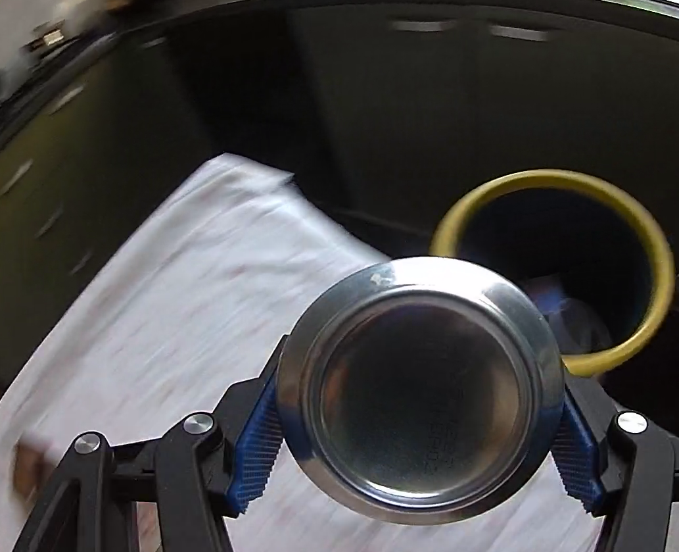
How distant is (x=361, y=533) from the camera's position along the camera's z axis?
21.6 cm

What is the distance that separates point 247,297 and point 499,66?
566 mm

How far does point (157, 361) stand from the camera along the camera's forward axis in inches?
13.09

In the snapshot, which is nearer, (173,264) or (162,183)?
(173,264)

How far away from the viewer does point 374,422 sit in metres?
0.086

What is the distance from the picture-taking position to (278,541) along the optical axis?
22.5 cm

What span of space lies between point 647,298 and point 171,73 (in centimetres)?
141.4

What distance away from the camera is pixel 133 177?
4.624 feet

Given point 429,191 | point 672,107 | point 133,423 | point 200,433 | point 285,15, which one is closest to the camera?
point 200,433

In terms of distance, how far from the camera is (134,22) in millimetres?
1135

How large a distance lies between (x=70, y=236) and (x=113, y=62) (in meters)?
0.643

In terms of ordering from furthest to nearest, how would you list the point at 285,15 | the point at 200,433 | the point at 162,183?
the point at 162,183, the point at 285,15, the point at 200,433

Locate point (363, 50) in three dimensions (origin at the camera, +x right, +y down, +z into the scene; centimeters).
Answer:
(3.5, -44.9, 72.3)

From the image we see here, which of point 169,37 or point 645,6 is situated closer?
point 645,6

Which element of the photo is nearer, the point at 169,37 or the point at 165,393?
the point at 165,393

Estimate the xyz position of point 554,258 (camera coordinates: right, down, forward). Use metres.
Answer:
(0.259, -0.018, 0.441)

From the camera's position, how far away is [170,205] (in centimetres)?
41.5

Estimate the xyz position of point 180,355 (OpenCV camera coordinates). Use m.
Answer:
(-0.140, 0.070, 0.330)

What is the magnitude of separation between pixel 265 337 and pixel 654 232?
0.376 m

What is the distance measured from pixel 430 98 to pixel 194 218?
545mm

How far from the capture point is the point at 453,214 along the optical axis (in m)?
0.395

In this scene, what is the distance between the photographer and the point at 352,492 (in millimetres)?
84

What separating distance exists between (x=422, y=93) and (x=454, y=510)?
2.577 ft
